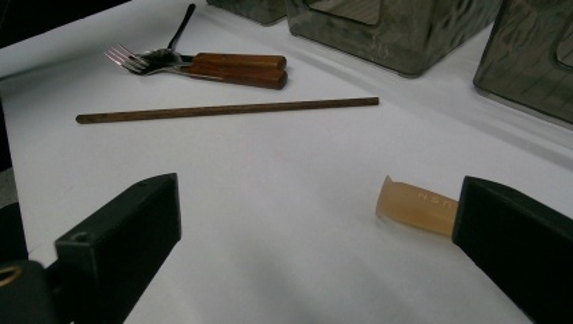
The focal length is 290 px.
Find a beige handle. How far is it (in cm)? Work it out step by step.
Location: (415, 205)
Endpoints: (412, 225), (424, 189)
Size in the image = sqrt((424 - 412)**2 + (225 - 189)**2) = 38 px
Actual size ~ 1.8 cm
Depth = focal length * actual size / size in the image = 290 * 1.8 / 38 = 13.7 cm
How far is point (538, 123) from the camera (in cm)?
17.1
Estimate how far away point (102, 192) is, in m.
0.20
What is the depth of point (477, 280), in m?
0.12
